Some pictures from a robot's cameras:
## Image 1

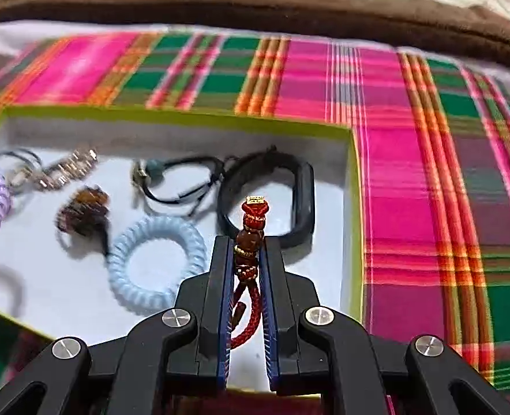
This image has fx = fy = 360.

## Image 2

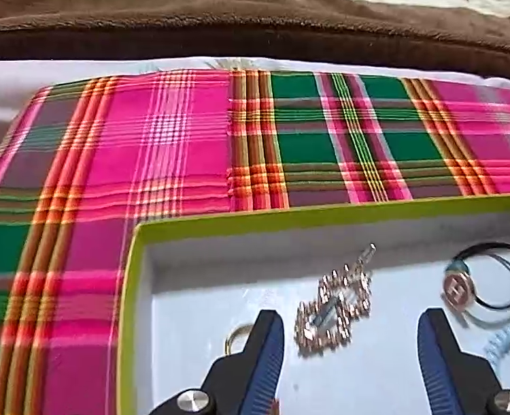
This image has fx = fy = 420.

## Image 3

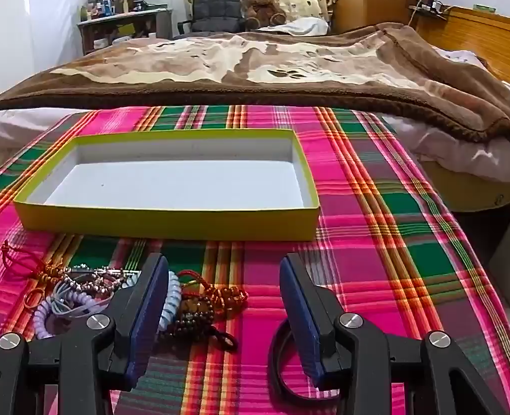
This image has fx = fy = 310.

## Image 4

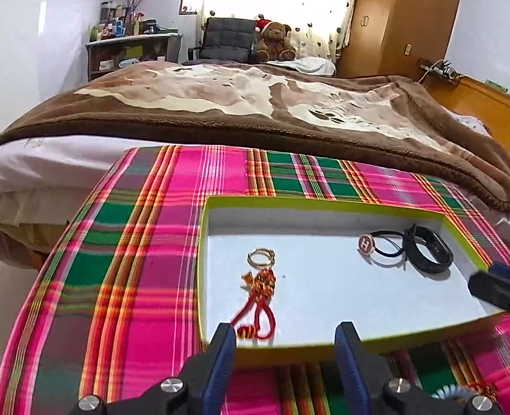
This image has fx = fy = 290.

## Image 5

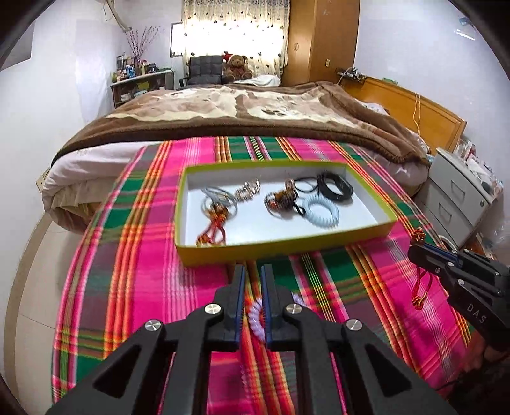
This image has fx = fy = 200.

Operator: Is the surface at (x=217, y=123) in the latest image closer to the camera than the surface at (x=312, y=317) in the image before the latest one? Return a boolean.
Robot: false
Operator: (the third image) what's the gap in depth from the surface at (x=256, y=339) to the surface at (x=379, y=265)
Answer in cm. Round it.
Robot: 5 centimetres
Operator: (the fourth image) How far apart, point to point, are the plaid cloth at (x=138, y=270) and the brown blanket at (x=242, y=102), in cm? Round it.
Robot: 76 centimetres
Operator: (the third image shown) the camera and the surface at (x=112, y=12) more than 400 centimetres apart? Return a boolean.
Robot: false
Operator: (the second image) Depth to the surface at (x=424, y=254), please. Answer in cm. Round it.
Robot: 21 centimetres
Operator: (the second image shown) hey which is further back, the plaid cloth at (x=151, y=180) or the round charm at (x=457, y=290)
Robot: the plaid cloth
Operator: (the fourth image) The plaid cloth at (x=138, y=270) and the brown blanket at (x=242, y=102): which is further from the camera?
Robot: the brown blanket
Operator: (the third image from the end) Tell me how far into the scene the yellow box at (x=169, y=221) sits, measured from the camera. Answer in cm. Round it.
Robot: 23 centimetres
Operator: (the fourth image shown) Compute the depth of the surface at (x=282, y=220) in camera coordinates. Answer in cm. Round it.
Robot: 27 centimetres
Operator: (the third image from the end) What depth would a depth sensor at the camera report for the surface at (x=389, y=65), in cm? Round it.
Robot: 122 centimetres
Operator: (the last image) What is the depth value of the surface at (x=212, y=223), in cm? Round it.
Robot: 22 centimetres
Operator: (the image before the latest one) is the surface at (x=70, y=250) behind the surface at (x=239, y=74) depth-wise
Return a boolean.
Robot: false
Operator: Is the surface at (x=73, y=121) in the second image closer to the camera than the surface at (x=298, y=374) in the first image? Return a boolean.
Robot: false
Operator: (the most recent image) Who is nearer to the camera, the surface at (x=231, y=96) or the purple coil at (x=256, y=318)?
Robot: the purple coil at (x=256, y=318)
